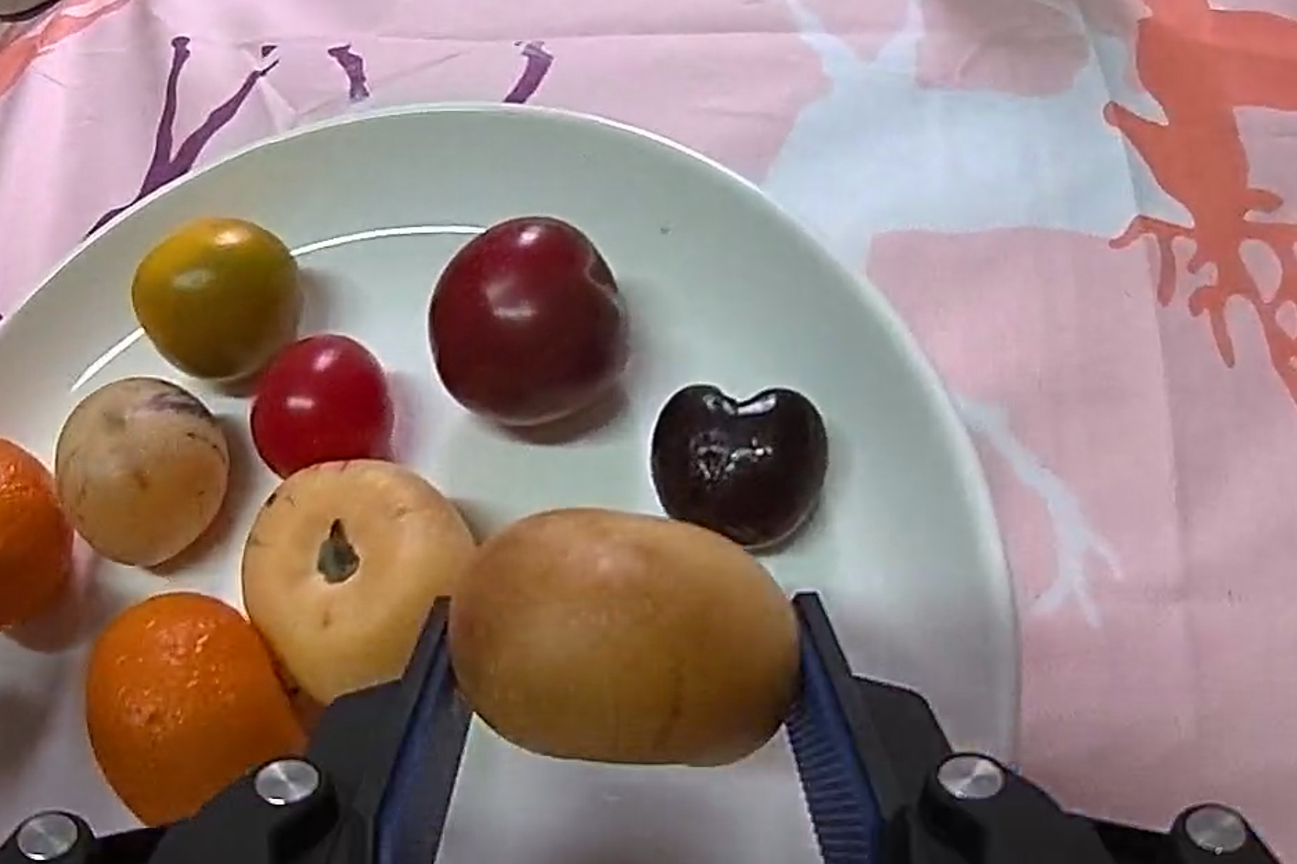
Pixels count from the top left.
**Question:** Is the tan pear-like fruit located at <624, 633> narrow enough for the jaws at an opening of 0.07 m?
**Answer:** Yep

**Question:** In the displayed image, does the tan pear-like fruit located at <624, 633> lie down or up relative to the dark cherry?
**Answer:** Down

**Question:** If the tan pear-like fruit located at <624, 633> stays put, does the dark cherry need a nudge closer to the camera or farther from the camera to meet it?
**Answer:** Closer

